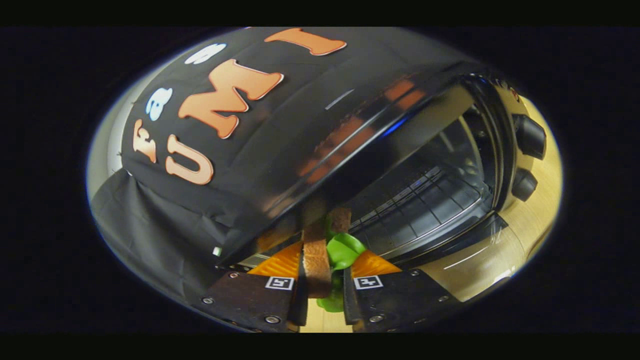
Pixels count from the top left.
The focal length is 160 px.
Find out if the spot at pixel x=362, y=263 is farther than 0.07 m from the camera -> Yes
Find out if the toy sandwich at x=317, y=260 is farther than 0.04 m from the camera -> Yes
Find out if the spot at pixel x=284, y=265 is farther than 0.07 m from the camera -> Yes
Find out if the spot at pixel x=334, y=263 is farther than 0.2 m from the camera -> No
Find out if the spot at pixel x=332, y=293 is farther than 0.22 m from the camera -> No
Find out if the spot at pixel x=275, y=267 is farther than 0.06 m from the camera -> Yes
